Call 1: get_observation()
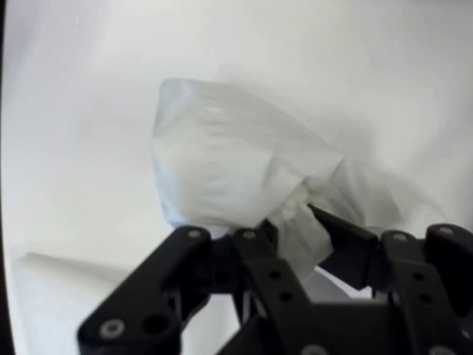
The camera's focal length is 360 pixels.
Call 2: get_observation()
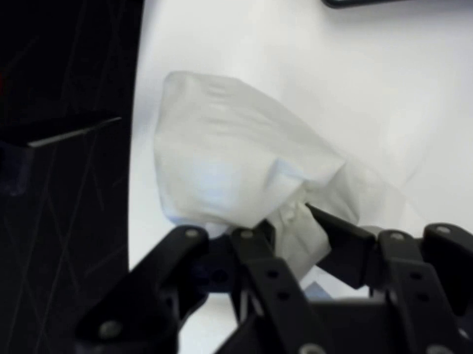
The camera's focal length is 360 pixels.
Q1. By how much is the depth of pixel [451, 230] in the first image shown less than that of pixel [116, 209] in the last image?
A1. 35 in

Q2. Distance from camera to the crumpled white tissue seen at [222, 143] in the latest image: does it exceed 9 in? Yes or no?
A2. no

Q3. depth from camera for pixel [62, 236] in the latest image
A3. approx. 42 in

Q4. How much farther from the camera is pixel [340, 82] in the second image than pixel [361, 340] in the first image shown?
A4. 4 in

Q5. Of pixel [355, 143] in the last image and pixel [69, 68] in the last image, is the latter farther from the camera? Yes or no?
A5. yes

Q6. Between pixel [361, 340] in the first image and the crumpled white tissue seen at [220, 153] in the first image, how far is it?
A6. approx. 3 in

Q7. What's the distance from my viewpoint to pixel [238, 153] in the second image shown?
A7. approx. 6 in

